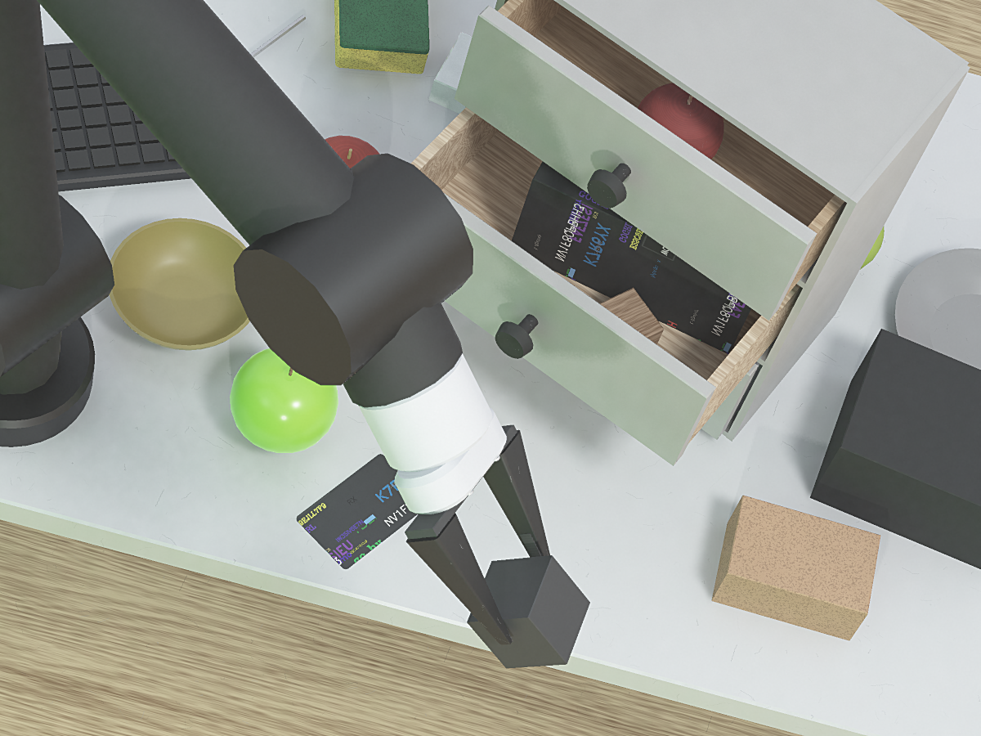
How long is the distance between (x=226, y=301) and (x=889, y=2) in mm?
1716

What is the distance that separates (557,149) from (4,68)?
403 mm

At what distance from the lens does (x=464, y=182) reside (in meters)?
2.008

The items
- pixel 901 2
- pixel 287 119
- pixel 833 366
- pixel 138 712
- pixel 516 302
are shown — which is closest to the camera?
pixel 287 119

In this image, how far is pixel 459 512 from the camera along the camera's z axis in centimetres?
199.8

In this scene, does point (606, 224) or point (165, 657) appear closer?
point (606, 224)

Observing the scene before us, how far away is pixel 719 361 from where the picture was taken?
1.969 metres

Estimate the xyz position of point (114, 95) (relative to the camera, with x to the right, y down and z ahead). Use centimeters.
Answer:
(-28.8, -20.9, 211.0)

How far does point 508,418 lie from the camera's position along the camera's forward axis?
2046 millimetres

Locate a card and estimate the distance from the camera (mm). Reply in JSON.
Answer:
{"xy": [357, 513], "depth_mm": 1981}

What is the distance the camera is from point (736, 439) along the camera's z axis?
2073 mm

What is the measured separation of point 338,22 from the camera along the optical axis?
2.175 meters

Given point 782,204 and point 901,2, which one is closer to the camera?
point 782,204

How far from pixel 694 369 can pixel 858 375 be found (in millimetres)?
174

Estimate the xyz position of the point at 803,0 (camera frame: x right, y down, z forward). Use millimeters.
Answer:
(214, -252, 1883)

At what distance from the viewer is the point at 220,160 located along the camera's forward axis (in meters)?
1.513

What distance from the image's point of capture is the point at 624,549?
6.584 feet

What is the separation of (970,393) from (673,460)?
0.864ft
